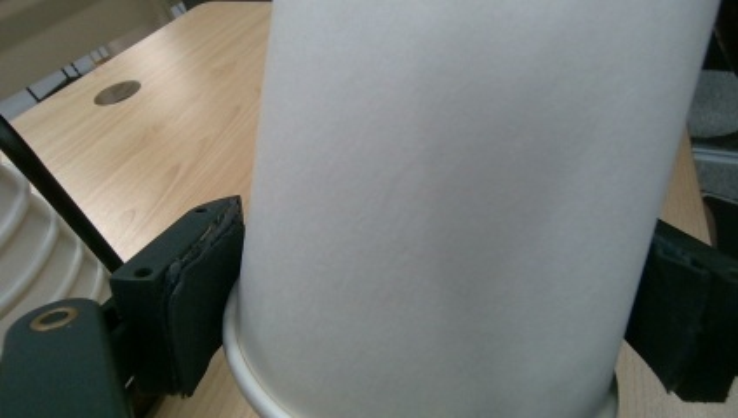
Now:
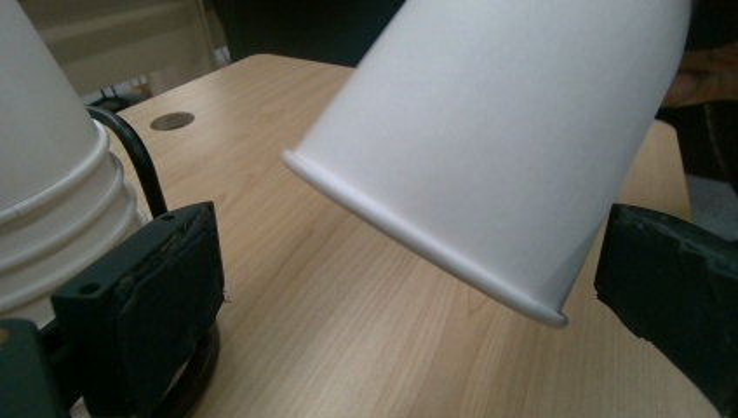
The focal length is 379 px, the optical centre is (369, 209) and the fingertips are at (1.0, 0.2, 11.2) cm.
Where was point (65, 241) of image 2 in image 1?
out of view
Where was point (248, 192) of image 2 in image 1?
[203, 158]
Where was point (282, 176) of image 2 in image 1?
[239, 135]
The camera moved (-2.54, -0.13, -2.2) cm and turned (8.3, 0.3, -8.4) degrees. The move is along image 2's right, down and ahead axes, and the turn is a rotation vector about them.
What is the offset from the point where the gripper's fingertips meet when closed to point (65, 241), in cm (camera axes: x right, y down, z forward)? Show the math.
Match in image 1: out of view, so can't triangulate
Depth by eye ≈ 12.1 cm
Right of the camera = (x - centre x) × depth / focal length = (65 - 369) × 12.1 / 379 = -9.7 cm
Down from the camera = (y - centre y) × depth / focal length = (241 - 209) × 12.1 / 379 = 1.0 cm
From the fingertips = (right, down, depth) - fingertips = (-9.7, 1.0, 12.1) - (1.0, 0.2, 11.2) = (-10.7, 0.8, 0.9) cm
Between the fingers? no
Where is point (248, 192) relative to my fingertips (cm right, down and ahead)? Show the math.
Match in image 1: (203, 158)
Lens distortion: small
With the camera's turn undone = (203, 158) rotated by (-8.3, -0.3, 8.4) degrees = (208, 189)
Disparity in x = 208 - 248 = -40 px
Pixels from centre = 208 - 369 = -161 px
Depth = (focal length × move right - pixels from centre × move ahead) / disparity = (379 × (-2.54) - (-161) × (-2.2)) / (-40) = (-962.66 - 354.2) / (-40) = -1316.86 / (-40) = 32.9 cm
Right of the camera = (x - centre x) × depth / focal length = (248 - 369) × 32.9 / 379 = -10.5 cm
Down from the camera = (y - centre y) × depth / focal length = (192 - 209) × 32.9 / 379 = -1.5 cm
From the fingertips = (right, down, depth) - fingertips = (-10.5, -1.5, 32.9) - (1.0, 0.2, 11.2) = (-11.5, -1.7, 21.7) cm
Between the fingers? no
